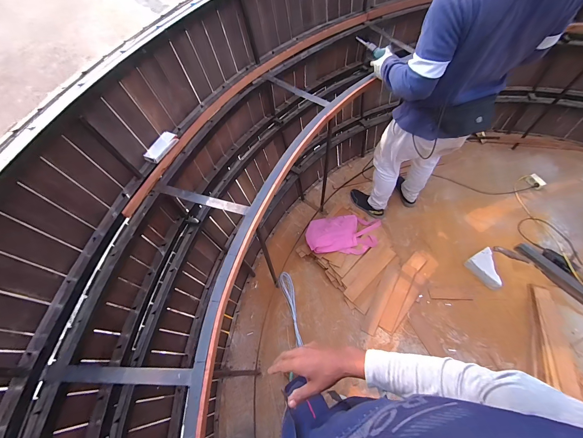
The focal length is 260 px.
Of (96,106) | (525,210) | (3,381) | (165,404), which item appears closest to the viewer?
(3,381)

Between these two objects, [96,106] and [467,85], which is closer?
[96,106]

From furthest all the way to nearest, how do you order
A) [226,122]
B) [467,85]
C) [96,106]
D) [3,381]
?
1. [226,122]
2. [467,85]
3. [96,106]
4. [3,381]

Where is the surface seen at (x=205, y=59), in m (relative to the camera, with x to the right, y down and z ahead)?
(-0.330, -0.610, 1.005)

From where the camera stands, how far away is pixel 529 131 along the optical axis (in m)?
1.891

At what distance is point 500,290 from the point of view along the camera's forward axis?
4.744ft

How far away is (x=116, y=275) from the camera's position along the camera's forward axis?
31.91 inches

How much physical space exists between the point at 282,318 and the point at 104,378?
907 millimetres

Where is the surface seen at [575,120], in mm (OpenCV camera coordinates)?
(1884, -650, 1737)

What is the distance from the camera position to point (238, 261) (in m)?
0.755

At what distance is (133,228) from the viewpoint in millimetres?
849

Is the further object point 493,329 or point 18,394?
point 493,329

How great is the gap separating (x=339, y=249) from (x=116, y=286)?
1.061 m

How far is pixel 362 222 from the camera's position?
155.5cm

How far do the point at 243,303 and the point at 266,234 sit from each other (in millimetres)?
431

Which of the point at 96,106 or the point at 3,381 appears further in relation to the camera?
the point at 96,106

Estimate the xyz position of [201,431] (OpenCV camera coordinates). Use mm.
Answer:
(-197, 464, 574)

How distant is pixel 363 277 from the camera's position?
1473 millimetres

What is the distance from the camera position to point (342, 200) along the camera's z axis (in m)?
1.695

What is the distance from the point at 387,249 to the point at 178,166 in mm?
1216

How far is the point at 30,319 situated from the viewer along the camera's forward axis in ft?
2.101

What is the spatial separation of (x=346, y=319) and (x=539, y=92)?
1930 mm

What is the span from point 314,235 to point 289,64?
863mm
